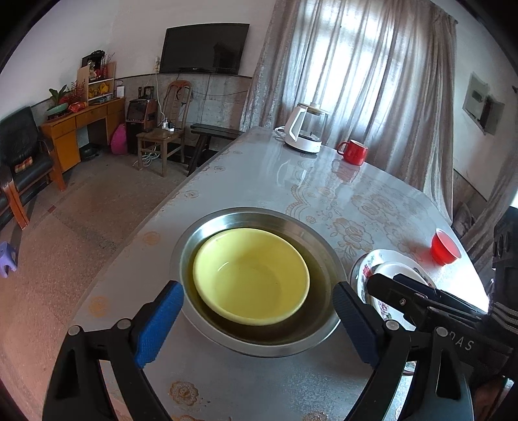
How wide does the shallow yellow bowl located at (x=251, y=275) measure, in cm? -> 11.4
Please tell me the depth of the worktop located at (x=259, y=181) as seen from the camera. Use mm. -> 416
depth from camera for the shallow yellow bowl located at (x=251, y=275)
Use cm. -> 22.3
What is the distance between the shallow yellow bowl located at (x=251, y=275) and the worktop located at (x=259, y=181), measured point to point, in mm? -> 246
